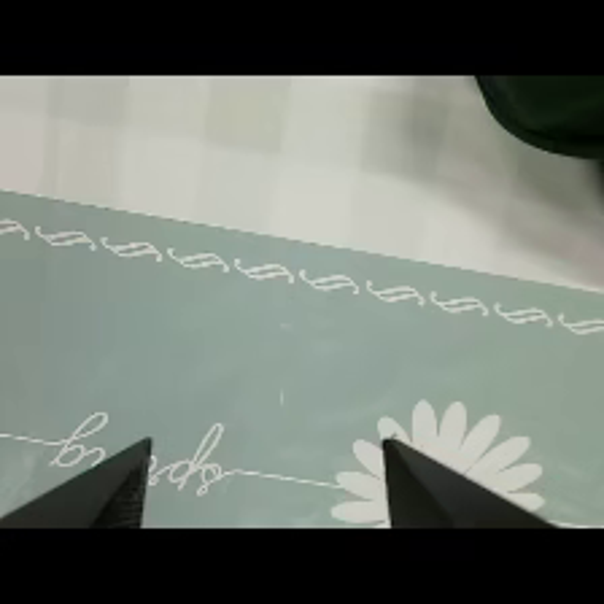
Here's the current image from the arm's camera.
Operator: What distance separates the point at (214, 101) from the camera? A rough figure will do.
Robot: 32 cm.
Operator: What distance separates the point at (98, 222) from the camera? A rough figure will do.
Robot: 33 cm.
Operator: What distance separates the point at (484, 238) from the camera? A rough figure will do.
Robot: 33 cm.
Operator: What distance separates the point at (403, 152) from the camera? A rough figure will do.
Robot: 32 cm.
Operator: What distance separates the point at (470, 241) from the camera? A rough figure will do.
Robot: 33 cm.
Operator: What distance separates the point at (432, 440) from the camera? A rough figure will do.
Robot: 36 cm.
